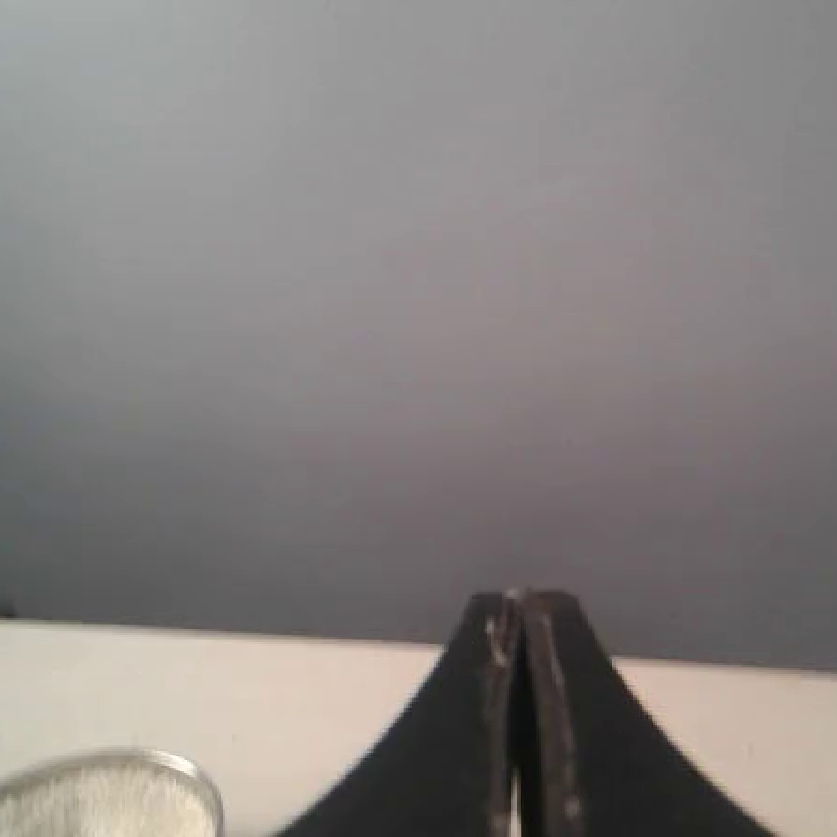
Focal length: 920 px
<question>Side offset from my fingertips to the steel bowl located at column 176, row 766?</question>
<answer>Left: 18.3 centimetres</answer>
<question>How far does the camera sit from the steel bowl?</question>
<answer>Approx. 49.6 centimetres</answer>
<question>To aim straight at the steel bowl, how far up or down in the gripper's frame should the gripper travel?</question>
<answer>Down: 27.9 centimetres</answer>
